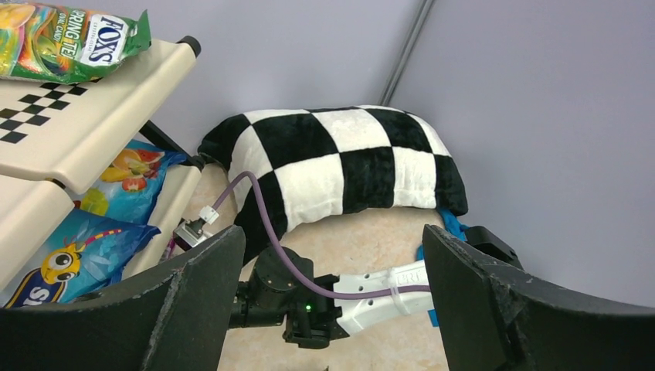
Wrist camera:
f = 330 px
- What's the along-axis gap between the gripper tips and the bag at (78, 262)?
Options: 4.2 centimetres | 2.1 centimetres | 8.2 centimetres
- 8.2 centimetres
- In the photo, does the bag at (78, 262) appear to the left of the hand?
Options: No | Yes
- Yes
